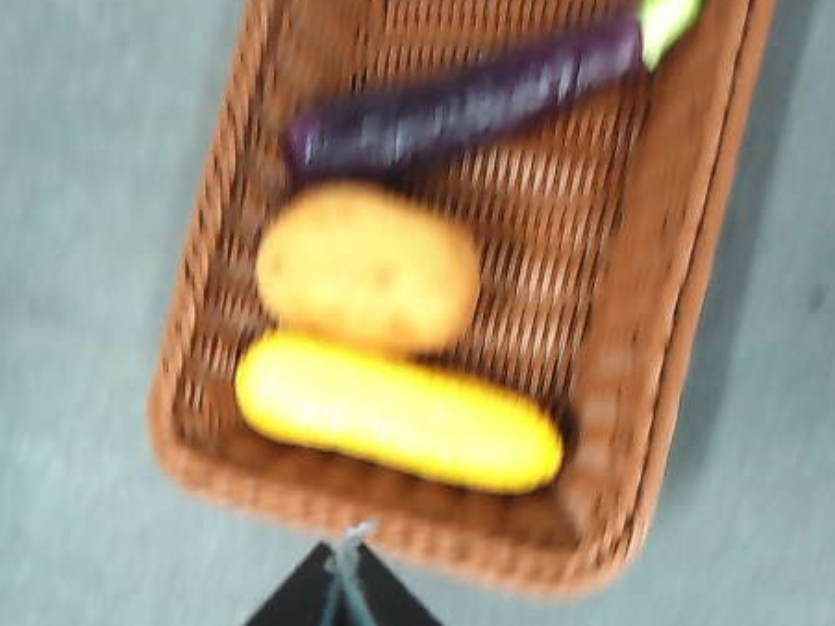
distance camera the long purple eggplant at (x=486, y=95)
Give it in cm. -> About 33.1 centimetres.
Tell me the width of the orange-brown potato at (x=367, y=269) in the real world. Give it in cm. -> roughly 5.9 centimetres
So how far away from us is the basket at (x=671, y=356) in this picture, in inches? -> Estimated at 11.4 inches.
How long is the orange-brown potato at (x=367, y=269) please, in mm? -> 87 millimetres or so.
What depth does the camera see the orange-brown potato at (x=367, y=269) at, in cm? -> Maybe 31.0 centimetres.
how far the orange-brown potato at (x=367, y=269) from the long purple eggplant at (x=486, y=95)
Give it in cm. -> It's about 8.8 centimetres.
